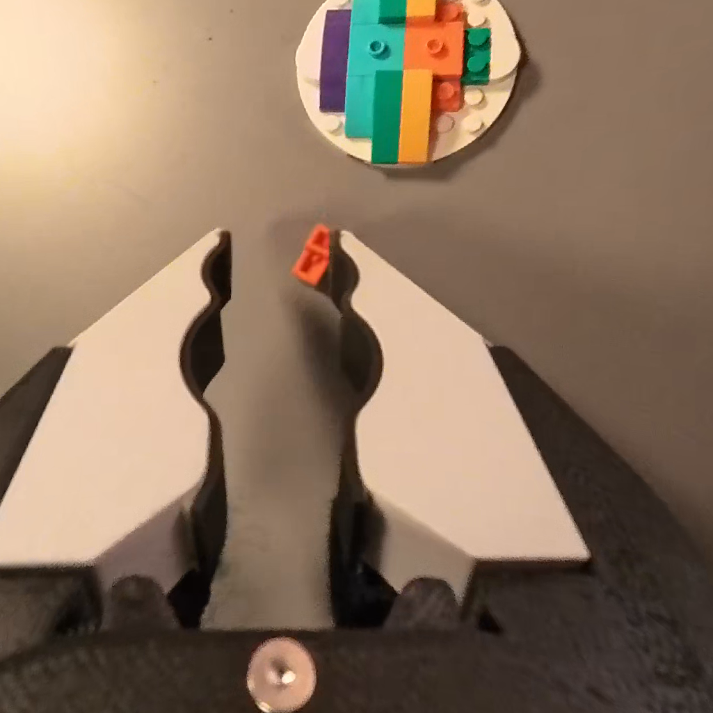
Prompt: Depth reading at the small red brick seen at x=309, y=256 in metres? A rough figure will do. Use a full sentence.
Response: The camera is separated from the small red brick seen at x=309, y=256 by 0.16 m.

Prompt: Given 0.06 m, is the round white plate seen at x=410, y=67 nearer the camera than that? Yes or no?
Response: No

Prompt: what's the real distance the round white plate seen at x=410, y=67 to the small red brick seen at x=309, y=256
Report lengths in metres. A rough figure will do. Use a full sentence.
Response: Measured in 3D, the distance from the round white plate seen at x=410, y=67 to the small red brick seen at x=309, y=256 is 0.06 m.

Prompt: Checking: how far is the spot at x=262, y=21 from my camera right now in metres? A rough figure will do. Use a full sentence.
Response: Relative to the camera, the spot at x=262, y=21 sits at a depth of 0.17 m.

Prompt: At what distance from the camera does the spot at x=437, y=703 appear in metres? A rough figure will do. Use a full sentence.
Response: The scene depth at the spot at x=437, y=703 is 0.05 m.

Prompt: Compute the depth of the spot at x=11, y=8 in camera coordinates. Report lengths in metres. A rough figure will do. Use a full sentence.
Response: The distance between the lens and the spot at x=11, y=8 is 0.17 m.

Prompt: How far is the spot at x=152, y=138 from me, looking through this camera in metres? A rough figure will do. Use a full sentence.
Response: The spot at x=152, y=138 appears at a camera distance of 0.17 m.

